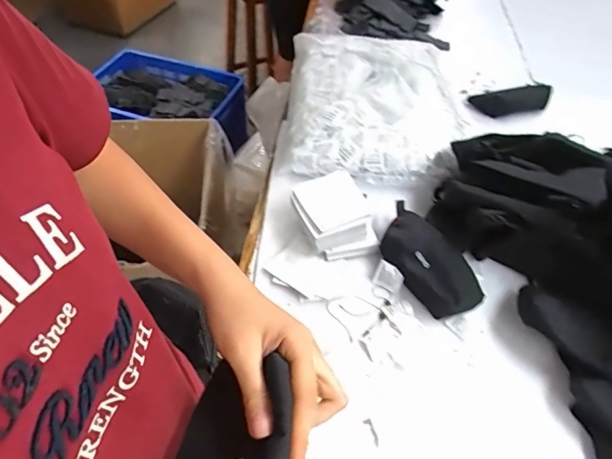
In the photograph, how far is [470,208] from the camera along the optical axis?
0.66m

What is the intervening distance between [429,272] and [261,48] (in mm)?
2007

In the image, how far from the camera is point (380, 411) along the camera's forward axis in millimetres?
556

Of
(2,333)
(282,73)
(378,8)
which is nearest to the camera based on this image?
(2,333)

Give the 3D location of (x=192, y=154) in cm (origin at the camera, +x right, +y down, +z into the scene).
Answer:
(-31.6, -20.8, 122.4)

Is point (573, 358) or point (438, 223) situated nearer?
point (573, 358)

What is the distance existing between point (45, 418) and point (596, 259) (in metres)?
0.69

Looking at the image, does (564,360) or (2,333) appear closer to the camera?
(2,333)

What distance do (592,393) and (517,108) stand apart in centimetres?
81.6

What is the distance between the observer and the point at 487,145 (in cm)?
76.2

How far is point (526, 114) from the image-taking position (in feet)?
3.68

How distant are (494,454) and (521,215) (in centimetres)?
32.4

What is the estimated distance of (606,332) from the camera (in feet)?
1.91

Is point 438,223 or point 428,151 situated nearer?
point 438,223

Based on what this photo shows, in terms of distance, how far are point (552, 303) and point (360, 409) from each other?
0.33m

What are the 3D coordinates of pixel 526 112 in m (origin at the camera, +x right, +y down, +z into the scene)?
(0.575, -0.306, 1.147)

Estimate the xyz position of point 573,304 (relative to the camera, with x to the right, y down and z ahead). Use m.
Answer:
(0.402, 0.113, 0.662)

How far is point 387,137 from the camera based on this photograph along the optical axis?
2.726ft

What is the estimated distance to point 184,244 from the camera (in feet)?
1.15

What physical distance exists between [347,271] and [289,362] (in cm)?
42.8

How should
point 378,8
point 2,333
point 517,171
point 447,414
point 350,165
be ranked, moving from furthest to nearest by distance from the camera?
point 378,8 > point 350,165 > point 517,171 > point 447,414 > point 2,333

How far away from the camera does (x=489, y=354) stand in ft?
2.11

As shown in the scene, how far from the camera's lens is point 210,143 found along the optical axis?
1178 millimetres
